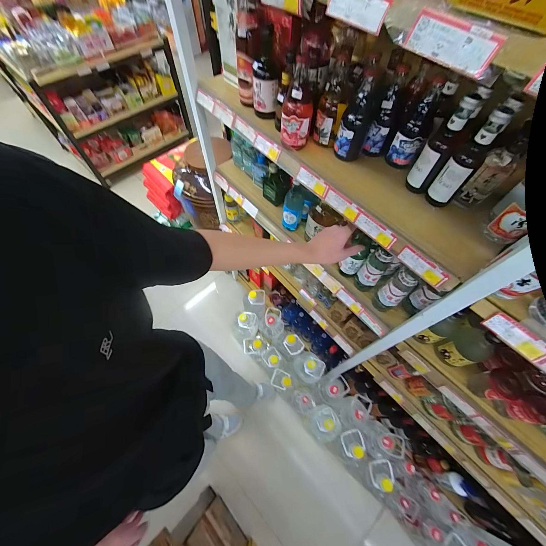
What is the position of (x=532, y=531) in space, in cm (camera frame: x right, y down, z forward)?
(76.6, 76.2, 73.6)

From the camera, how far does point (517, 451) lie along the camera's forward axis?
0.584 meters

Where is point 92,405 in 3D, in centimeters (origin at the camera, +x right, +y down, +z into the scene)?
(-27.2, 20.0, 37.5)

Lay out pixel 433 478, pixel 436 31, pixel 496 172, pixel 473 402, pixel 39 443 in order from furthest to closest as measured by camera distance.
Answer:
pixel 433 478, pixel 473 402, pixel 496 172, pixel 39 443, pixel 436 31

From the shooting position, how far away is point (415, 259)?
483mm

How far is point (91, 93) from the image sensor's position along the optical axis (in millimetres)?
1812

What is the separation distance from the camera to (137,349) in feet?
1.389

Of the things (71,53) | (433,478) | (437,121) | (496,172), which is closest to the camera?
(496,172)

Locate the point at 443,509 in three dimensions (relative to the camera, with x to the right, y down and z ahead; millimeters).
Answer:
(752, 1043, 1099)

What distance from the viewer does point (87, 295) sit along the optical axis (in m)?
0.387

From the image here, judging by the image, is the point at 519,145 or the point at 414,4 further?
the point at 519,145

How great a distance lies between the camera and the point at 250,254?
1.673 feet

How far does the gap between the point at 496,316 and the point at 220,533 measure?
127.2 centimetres

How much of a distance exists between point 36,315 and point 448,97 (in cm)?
83.5

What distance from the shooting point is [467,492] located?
3.381 ft

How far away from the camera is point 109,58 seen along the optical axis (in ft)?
5.496

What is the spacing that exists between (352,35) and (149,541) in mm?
1346

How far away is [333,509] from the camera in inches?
48.09

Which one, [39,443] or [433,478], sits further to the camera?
[433,478]

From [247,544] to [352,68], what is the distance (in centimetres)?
178.5

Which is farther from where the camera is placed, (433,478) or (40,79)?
(40,79)

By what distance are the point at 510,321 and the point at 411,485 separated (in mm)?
1151

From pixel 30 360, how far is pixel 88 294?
0.368ft
